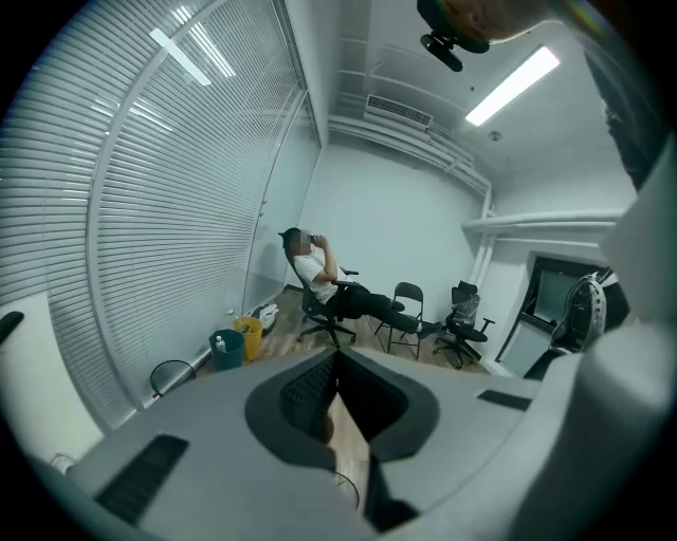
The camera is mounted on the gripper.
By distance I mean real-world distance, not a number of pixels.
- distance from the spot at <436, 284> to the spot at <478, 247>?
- 1.13 m.
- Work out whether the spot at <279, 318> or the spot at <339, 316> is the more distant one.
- The spot at <279, 318>.
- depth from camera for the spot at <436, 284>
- 2.40 m.
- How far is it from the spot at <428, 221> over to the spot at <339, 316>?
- 2.05 m.
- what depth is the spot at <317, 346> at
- 1.42 m.
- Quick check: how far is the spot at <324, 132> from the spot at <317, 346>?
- 2.66 m.
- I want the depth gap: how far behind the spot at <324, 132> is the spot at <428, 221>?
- 0.48 m.
